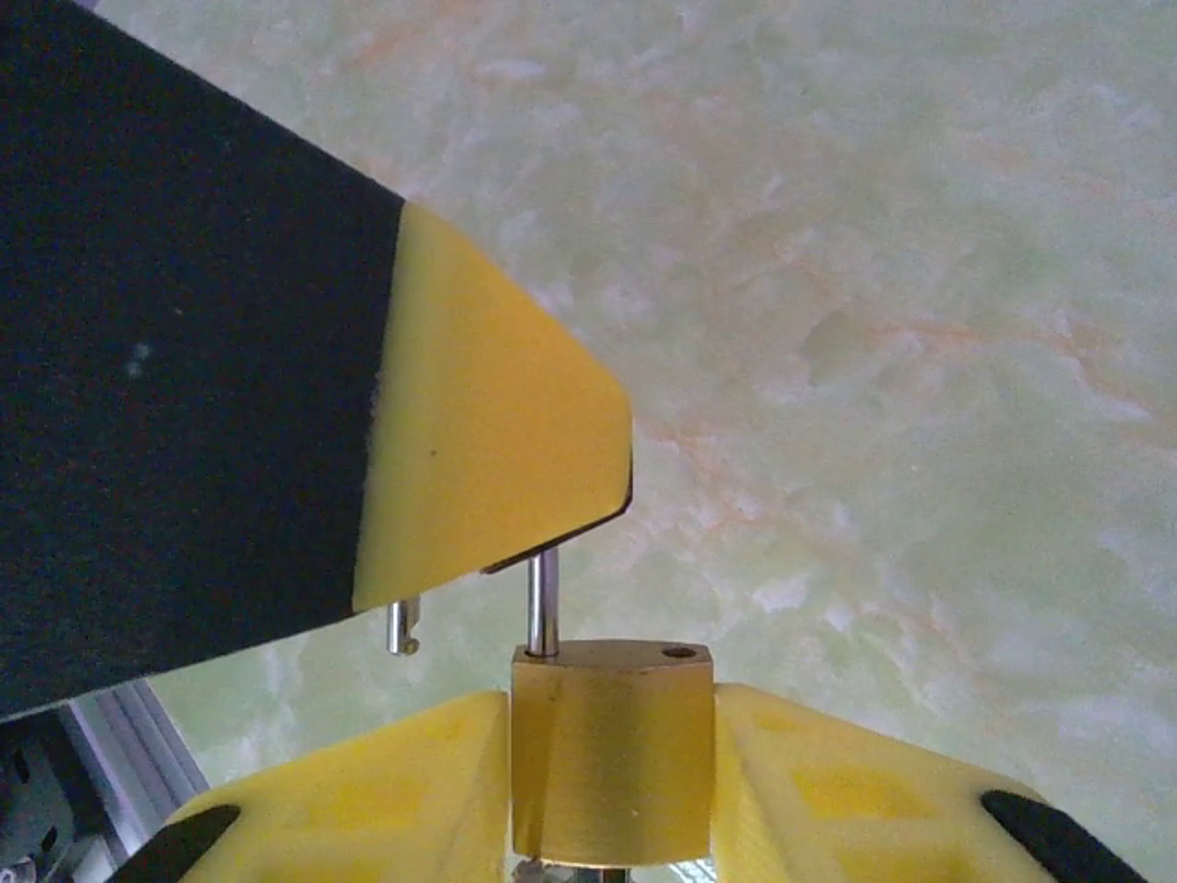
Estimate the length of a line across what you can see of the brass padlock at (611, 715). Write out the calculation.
Actual size ≈ 2.4 cm
Opposite edges: (510, 715), (714, 715)
Size in pixels = 714 − 510 = 204 px
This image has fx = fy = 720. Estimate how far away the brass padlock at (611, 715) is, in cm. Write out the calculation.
Distance = focal length × actual size ÷ size in pixels = 720 × 2.4 ÷ 204 = 8.5 cm
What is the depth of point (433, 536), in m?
0.063
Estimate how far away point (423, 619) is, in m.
0.226
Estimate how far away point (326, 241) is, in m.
0.058
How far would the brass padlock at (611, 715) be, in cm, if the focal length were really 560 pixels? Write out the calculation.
Distance = focal length × actual size ÷ size in pixels = 560 × 2.4 ÷ 204 = 6.6 cm
